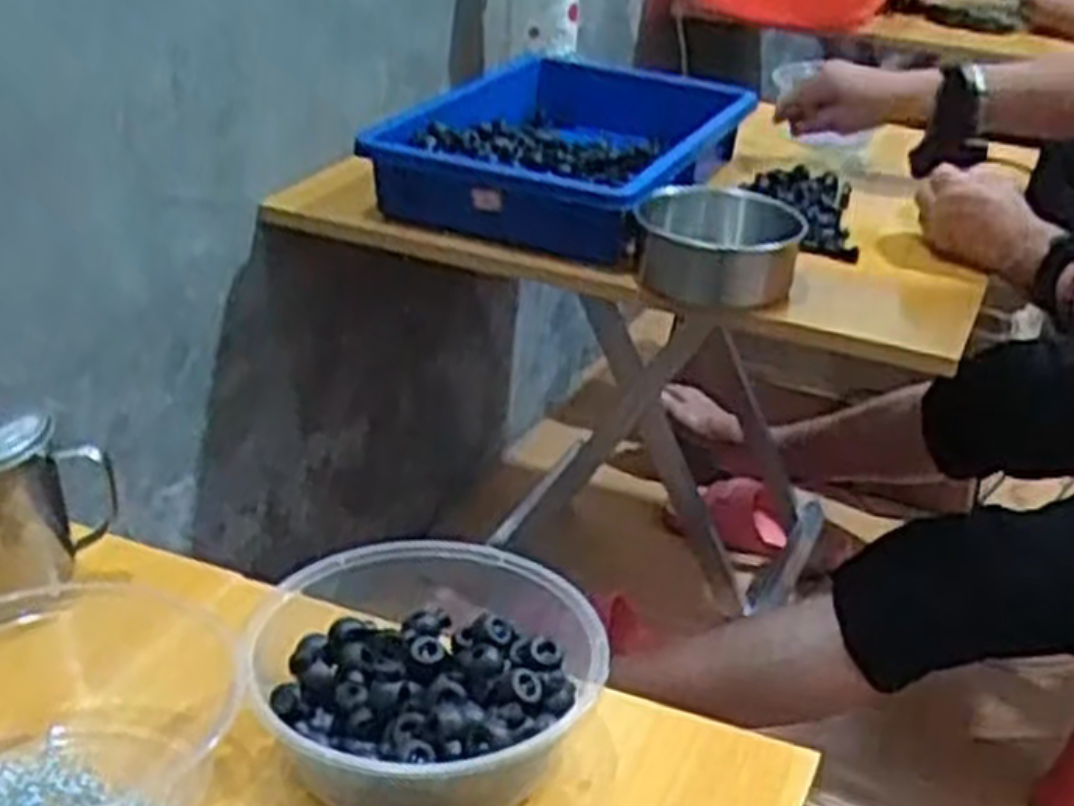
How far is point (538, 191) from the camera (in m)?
1.050
